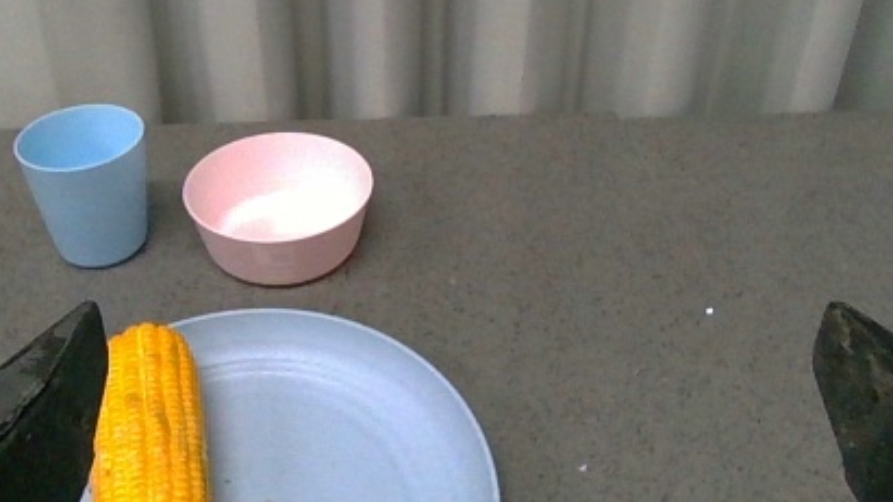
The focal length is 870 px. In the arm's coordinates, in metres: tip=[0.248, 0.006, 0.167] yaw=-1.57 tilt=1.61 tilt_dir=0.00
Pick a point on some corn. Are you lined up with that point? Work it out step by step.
Corn: at (155, 477)
Spot straight below the gripper: below the image
Error right in the image: about -0.103 m
Error up in the image: about 0.168 m
Image right, in the arm's axes = (cos(yaw), sin(yaw)) = (cos(-1.57), sin(-1.57)) = (0.001, -1.000)
Image up, in the arm's axes = (-sin(yaw), cos(yaw)) = (1.000, 0.001)
Move = error right * image right + error up * image up = -0.103 * (0.001, -1.000) + 0.168 * (1.000, 0.001) = (0.168, 0.103) m
Target = tip + move = (0.248, 0.006) + (0.168, 0.103) = (0.416, 0.109) m
Distance to move = sqrt(0.168^2 + 0.103^2) = 0.197 m
Lined up (within 0.02 m)? 0.197 >= 0.02, so no
